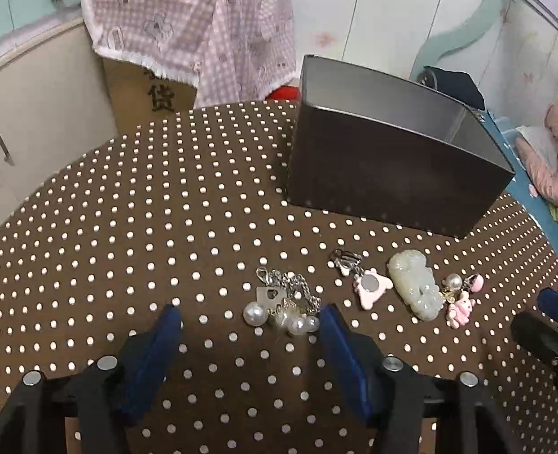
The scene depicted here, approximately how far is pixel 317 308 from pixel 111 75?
38.72 inches

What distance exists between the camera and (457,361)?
0.12m

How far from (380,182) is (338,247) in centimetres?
4.5

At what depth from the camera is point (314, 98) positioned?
20.5 centimetres

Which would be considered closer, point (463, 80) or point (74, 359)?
point (74, 359)

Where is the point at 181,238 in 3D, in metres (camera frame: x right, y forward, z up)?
(-0.054, 0.148, -0.006)

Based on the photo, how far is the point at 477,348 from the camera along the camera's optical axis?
0.412ft

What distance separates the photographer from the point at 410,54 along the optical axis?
44.85 inches

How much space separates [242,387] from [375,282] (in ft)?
0.28

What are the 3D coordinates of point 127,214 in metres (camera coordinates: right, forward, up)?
(-0.093, 0.153, 0.009)

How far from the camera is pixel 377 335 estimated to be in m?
0.13

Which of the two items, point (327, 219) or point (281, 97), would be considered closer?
point (327, 219)

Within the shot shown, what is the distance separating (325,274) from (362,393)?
0.08 m

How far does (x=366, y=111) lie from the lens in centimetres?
20.8

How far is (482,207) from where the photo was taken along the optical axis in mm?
151

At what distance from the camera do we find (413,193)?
6.01 inches

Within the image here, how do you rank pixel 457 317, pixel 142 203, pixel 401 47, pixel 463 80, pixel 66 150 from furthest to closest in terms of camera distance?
pixel 401 47, pixel 463 80, pixel 66 150, pixel 142 203, pixel 457 317

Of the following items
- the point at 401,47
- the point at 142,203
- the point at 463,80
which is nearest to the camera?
the point at 142,203

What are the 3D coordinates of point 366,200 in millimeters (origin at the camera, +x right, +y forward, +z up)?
(53, 162, 16)

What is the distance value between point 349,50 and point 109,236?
1.49 metres

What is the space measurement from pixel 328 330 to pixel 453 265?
0.12 meters

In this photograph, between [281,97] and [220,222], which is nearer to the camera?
[220,222]

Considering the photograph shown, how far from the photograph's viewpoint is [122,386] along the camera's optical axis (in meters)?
0.06
